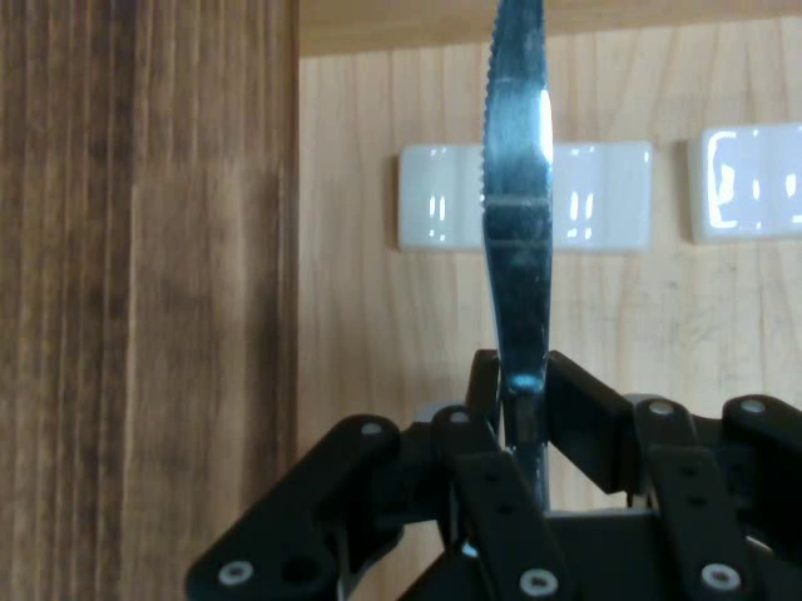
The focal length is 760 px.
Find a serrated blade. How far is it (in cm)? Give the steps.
Pixel: (518, 188)
Edge pixels: (486, 254), (552, 254)
Span in pixels = 552 − 486 = 66 px
Physical span ≈ 1.3 cm
Depth = focal length × physical span / span in pixels = 760 × 1.3 / 66 = 15.0 cm
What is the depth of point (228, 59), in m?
0.241
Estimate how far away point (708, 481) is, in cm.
11.3
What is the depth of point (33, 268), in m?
0.242
